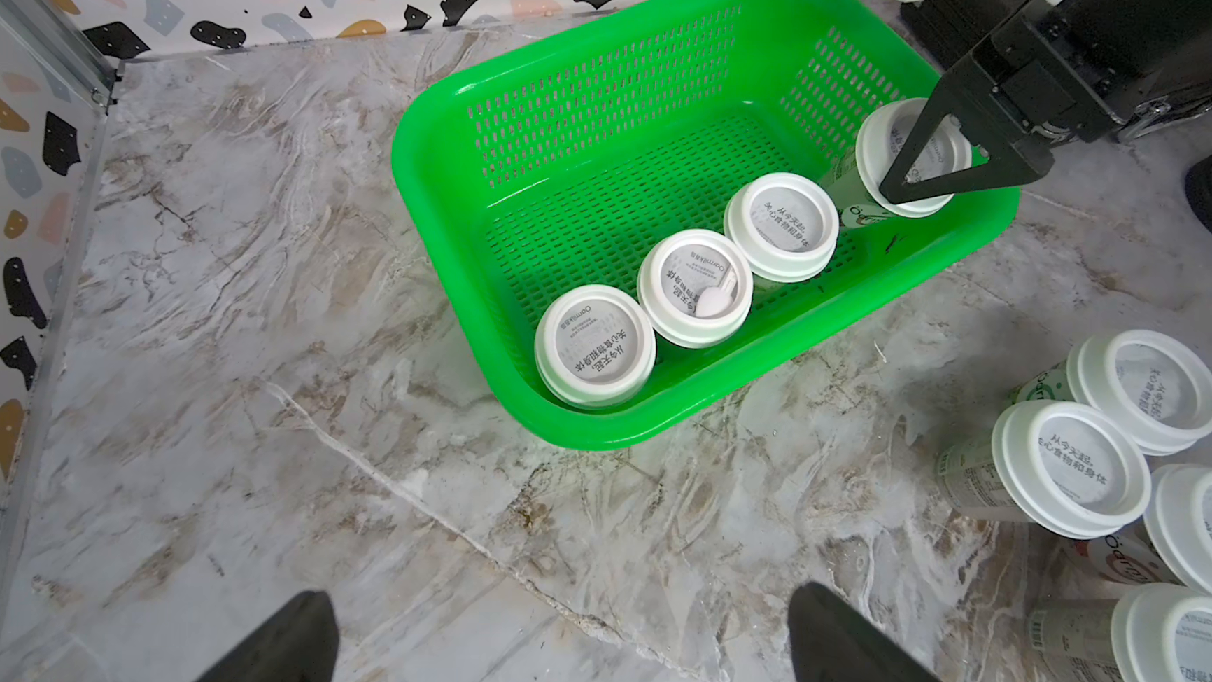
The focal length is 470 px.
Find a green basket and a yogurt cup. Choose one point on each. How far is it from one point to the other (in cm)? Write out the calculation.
Green basket: pixel (589, 143), depth: about 40.3 cm
Yogurt cup: pixel (1055, 470), depth: about 26.6 cm
Difference in the image plane: about 34.2 cm
Depth difference = 40.3 - 26.6 = 13.7 cm
Total distance = sqrt(difference in the image plane^2 + depth difference^2) = sqrt(34.2^2 + 13.7^2) = 36.8 cm
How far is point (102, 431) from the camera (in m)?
0.330
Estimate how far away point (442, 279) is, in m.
0.271
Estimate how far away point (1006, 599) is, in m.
0.304
